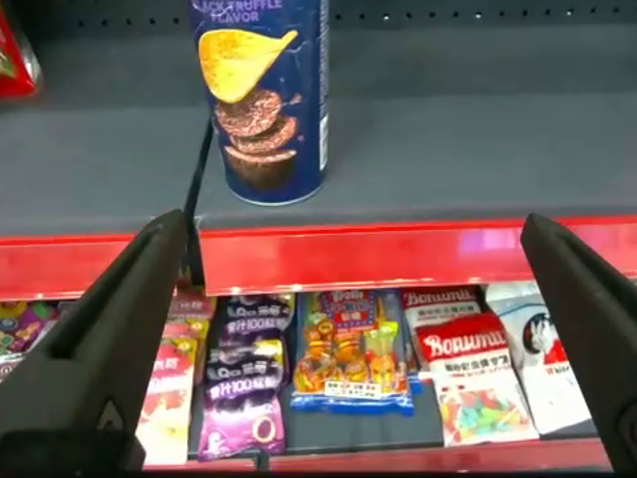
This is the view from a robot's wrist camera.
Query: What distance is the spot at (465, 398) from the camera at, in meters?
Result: 0.566 meters
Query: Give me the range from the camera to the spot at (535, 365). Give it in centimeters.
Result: 58.4 centimeters
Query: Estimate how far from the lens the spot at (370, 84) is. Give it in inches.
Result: 14.5 inches
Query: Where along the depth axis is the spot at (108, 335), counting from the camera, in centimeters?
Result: 8.5 centimeters
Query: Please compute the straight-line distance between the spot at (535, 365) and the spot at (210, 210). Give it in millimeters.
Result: 521 millimeters
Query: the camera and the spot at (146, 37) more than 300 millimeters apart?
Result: Yes
